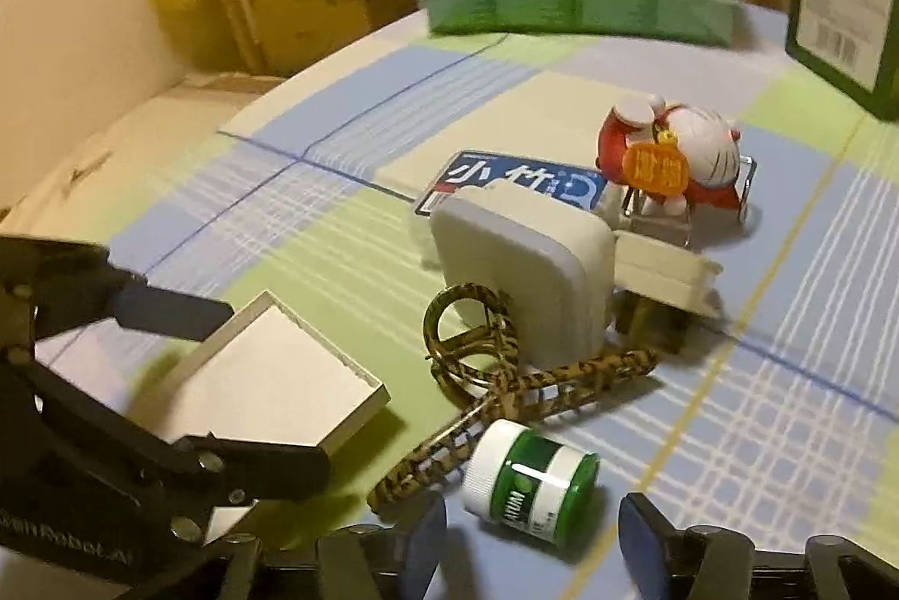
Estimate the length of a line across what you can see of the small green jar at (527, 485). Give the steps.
Real size ≈ 2.9 cm
Edge pixels: (511, 528), (546, 436)
Size in pixels = √((546 - 511)² + (528 - 436)²) = 98 px
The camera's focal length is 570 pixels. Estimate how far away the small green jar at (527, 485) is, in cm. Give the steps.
Distance = focal length × real size / size in pixels = 570 × 2.9 / 98 = 16.9 cm
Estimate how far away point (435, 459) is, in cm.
18.0
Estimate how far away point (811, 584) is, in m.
0.075
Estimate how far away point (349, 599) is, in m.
0.074
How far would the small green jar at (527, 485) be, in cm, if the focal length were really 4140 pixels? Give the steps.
Distance = focal length × real size / size in pixels = 4140 × 2.9 / 98 = 122.5 cm
